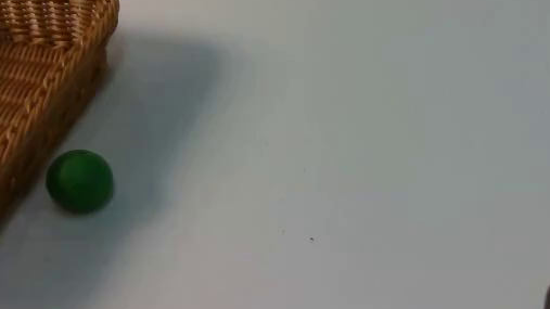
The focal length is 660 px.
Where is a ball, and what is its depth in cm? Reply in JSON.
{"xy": [79, 181], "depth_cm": 46.0}
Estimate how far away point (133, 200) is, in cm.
49.2
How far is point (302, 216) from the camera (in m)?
0.475
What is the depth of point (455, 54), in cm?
58.3
